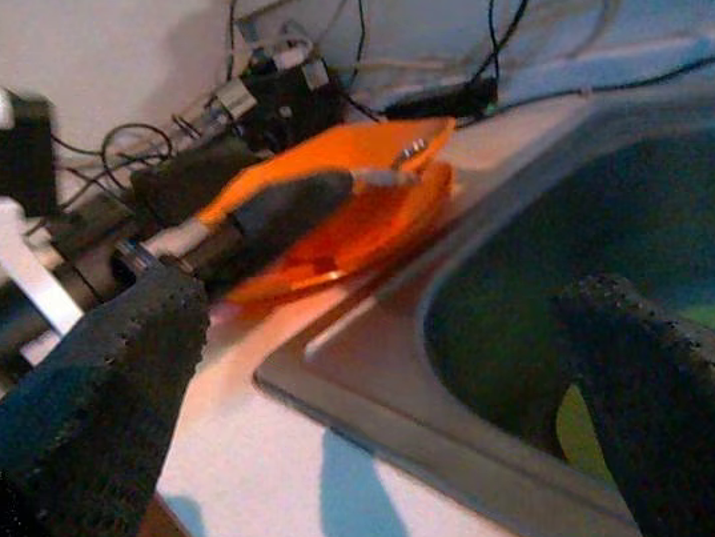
Which is the closer of the two, point column 691, row 403 or point column 530, row 176?
1: point column 691, row 403 2: point column 530, row 176

1

In this image, which is closer: point column 227, row 531 or point column 140, row 359?
1: point column 140, row 359 2: point column 227, row 531

1

If you measured from the camera, would point column 116, row 332 or point column 48, row 291 be closer?
1: point column 116, row 332 2: point column 48, row 291

1

How far is point column 39, row 347 from where the picture was taken?
1: 0.196m 2: 0.289m

1

